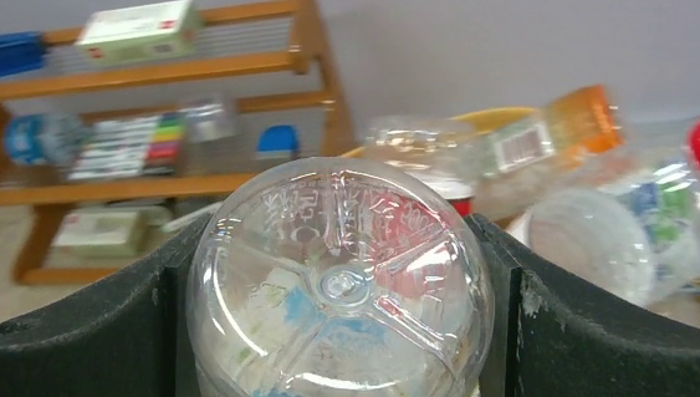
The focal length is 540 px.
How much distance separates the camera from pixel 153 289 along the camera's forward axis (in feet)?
0.312

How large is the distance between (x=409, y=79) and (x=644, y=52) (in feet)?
0.950

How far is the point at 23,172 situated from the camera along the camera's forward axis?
70.1cm

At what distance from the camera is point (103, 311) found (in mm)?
84

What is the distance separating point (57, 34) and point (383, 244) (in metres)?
0.609

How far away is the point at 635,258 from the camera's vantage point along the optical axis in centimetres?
24.0

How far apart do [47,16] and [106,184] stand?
23.6cm

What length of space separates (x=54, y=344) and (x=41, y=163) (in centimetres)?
69.1

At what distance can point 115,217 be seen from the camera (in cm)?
75.1

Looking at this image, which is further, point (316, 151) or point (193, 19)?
point (316, 151)

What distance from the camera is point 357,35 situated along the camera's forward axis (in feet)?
2.139

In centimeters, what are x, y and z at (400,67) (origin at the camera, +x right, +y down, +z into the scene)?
(6.6, -17.0, 69.2)

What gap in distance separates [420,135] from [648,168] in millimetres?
108

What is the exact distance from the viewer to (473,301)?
110 millimetres

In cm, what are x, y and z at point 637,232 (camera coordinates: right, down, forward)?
(13.2, 1.5, 24.7)

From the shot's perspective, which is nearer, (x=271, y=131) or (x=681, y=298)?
(x=681, y=298)

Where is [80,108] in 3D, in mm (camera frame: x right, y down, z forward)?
(-367, -122, 720)

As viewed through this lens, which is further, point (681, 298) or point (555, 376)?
point (681, 298)

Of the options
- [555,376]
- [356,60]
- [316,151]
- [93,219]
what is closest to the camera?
[555,376]

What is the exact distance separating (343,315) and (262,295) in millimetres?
17

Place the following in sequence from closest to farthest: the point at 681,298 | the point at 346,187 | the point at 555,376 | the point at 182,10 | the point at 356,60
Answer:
the point at 555,376, the point at 346,187, the point at 681,298, the point at 182,10, the point at 356,60

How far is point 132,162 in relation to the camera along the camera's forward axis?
2.105 feet

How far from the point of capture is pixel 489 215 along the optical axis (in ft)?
1.028
